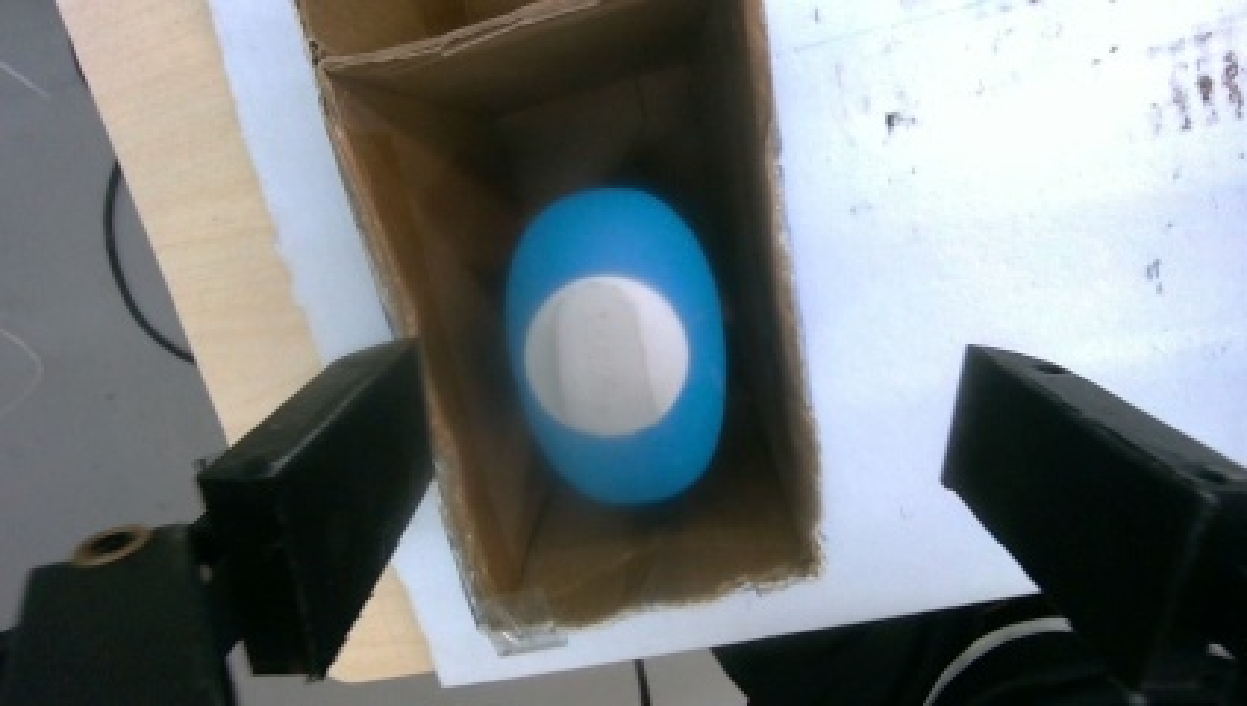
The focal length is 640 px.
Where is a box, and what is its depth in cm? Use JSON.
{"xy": [557, 119], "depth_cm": 29.6}
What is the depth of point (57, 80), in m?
1.028
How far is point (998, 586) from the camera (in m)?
0.343
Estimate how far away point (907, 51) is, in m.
0.285
